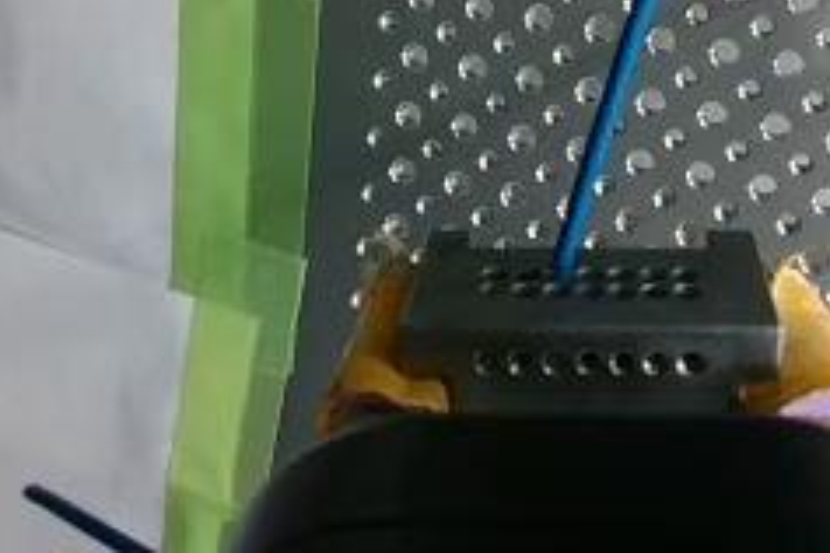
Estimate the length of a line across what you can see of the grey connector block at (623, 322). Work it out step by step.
True size ≈ 4.4 cm
Endpoints: (400, 322), (775, 322)
Size in the image = 775 − 400 = 375 px
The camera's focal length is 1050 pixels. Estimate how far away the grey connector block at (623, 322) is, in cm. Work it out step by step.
Depth = focal length × true size ÷ size in the image = 1050 × 4.4 ÷ 375 = 12.3 cm
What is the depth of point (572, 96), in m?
0.340
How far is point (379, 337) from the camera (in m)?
0.130
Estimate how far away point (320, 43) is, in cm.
35.6
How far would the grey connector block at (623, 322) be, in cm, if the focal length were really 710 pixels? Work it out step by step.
Depth = focal length × true size ÷ size in the image = 710 × 4.4 ÷ 375 = 8.3 cm
